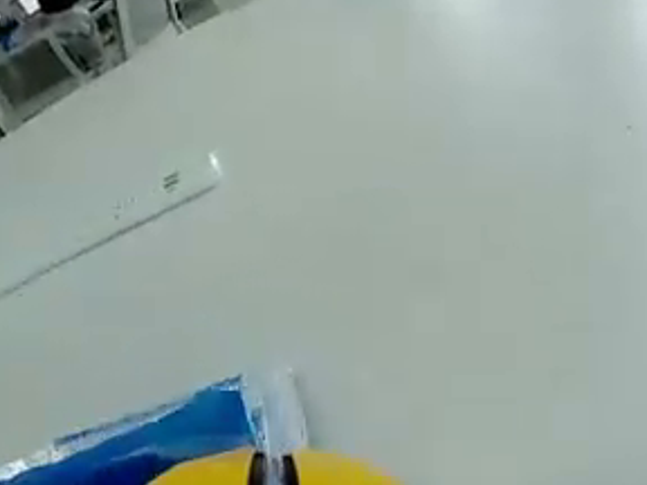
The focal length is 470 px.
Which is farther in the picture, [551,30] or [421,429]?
[551,30]

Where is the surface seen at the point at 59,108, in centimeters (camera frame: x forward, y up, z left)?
(73.9, 24.6, 46.9)

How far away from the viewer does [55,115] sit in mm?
713

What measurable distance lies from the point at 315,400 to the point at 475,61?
0.273 metres

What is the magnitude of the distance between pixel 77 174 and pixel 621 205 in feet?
1.543

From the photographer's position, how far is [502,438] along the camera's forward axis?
14.0 cm

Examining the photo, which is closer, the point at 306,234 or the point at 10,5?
the point at 306,234

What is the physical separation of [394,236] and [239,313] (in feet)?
0.270

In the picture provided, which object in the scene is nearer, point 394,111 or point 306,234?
point 306,234

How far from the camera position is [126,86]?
633mm

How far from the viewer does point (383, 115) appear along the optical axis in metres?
0.312

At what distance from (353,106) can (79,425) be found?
0.892ft

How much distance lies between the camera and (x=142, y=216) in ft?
1.064

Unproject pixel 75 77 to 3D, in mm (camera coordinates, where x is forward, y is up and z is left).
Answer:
(1924, 789, 1147)

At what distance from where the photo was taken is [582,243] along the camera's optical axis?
184 mm

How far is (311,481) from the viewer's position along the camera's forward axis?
95 millimetres

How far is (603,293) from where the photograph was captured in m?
0.164
